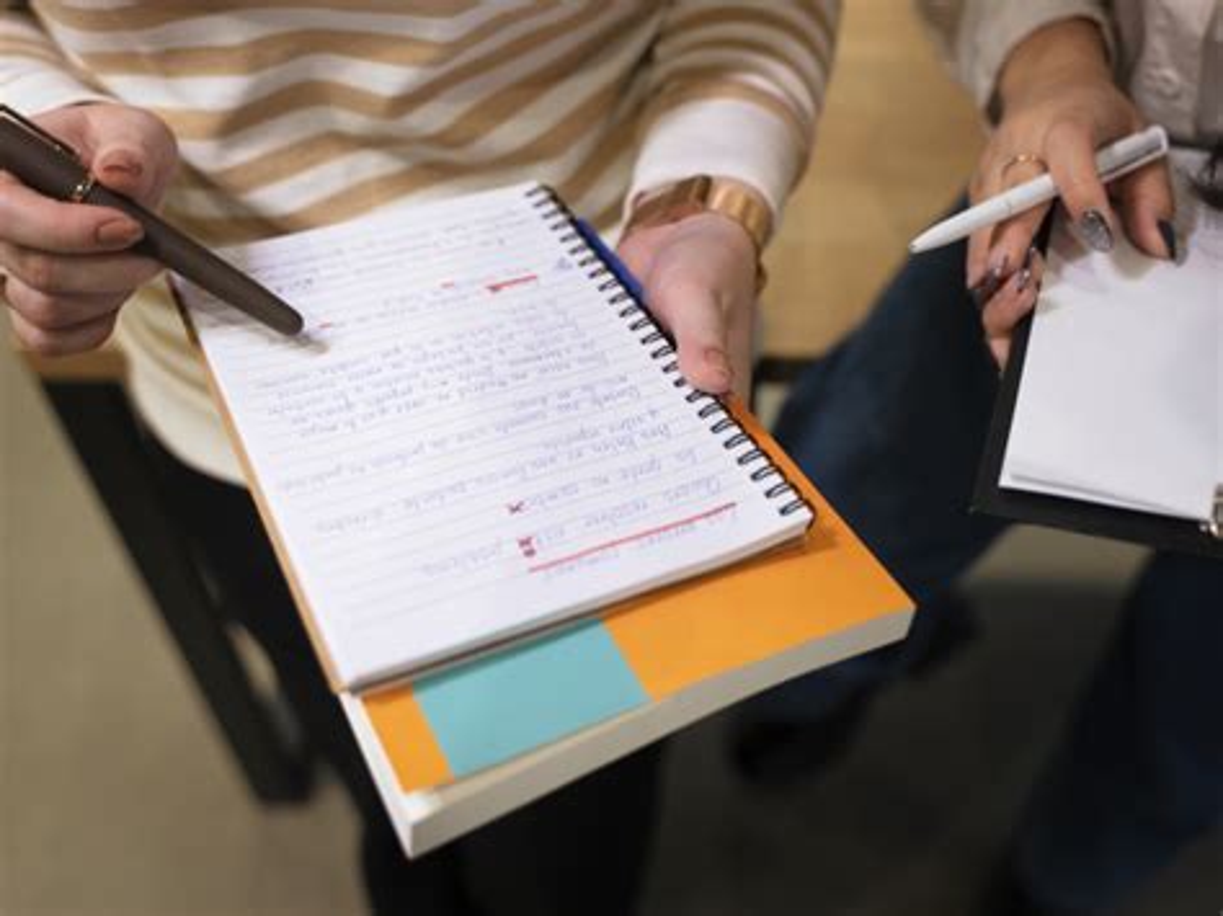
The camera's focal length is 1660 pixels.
Input: Is the white notebook at (473, 434) more than 30 centimeters in width?
(1) Yes (2) No
Output: 2
Input: what is distance between the wristwatch at (705, 202) and the white notebook at (473, 434)
(1) 28 centimeters (2) 14 centimeters
Output: 2
